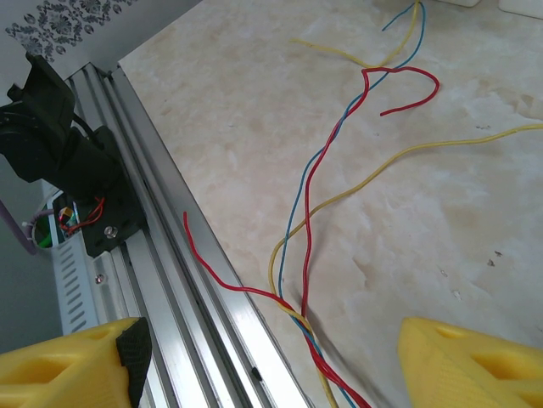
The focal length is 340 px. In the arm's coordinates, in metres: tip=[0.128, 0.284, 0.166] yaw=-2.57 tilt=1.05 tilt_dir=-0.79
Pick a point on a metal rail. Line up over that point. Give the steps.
Metal rail: at (204, 297)
Where the gripper would land: (355, 380)
Error right in the image ≈ -0.121 m
Error up in the image ≈ 0.069 m
Image right, in the arm's axes = (cos(yaw), sin(yaw)) = (cos(-2.57), sin(-2.57)) = (-0.841, -0.541)
Image up, in the arm's axes = (-sin(yaw), cos(yaw)) = (0.541, -0.841)
Move = error right · image right + error up · image up = -0.121 · (-0.841, -0.541) + 0.069 · (0.541, -0.841) = (0.139, 0.007) m
Goal = tip + move = (0.128, 0.284) + (0.139, 0.007) = (0.267, 0.291) m
Length of the move = √(0.139² + 0.007²) = 0.139 m
Lined up before moving (within 0.02 m)? 0.139 ≥ 0.02, so no
